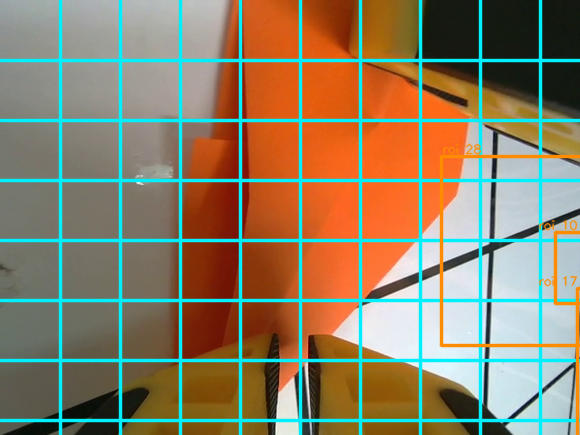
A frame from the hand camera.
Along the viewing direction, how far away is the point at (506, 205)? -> 15.3 centimeters
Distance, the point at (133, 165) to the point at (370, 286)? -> 7.9 centimeters
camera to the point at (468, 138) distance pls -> 13.3 centimeters
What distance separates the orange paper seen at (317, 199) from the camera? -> 9.8 centimeters
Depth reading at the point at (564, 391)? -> 22.0 centimeters
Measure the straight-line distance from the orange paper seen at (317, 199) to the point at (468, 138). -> 7.4 centimeters
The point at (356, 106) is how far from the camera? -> 9.8 centimeters
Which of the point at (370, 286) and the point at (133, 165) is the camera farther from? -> the point at (370, 286)
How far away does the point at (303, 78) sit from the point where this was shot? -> 8.9 centimeters
